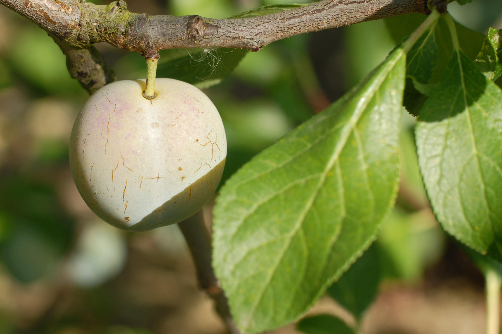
### How far is the leaf midrib at (323, 176) from me, looking through this camera? Write numbers in words.
twelve centimetres

### Where along the depth axis is the green leaf at (309, 204), counting from the camera? Write numbers in words.
twelve centimetres

### Quick one: depth of the fruit stem at (150, 78)? Write numbers in words.
fourteen centimetres

### Could you check if the pale green plum is closer to the camera than 6 centimetres? Answer yes or no.
no

### Pixel (198, 177) further away than pixel (373, 187)? Answer yes or no.
yes

### From where this photo was taken, how far away is pixel (192, 104)? Write numbers in words.
fourteen centimetres

